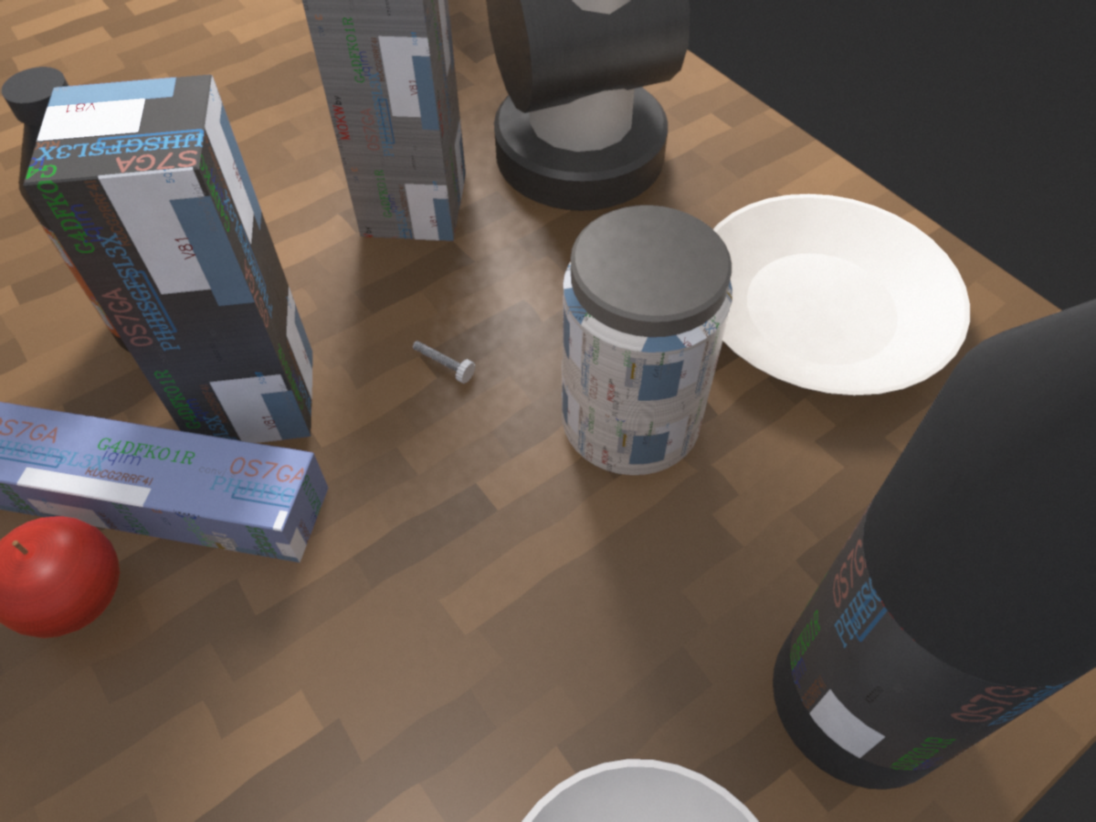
Between the bolt at (460, 369) and the box at (176, 251), the nearer to the camera turns out to be the box.
The nearer to the camera, of the jar at (642, 336) and the plate at (840, 295), is the jar.
Comparing how far pixel (791, 558) and pixel (880, 674) are from the camera, the farther is pixel (791, 558).
Between the jar at (642, 336) and pixel (852, 760), the distance is 21.1cm.
The straight-line distance between the plate at (840, 295) and pixel (791, 558) is 20.0cm.
Between the bolt at (460, 369) and the box at (176, 251), the distance is 18.9cm.
Of pixel (852, 760) and pixel (627, 84), the one farther from the camera is pixel (627, 84).
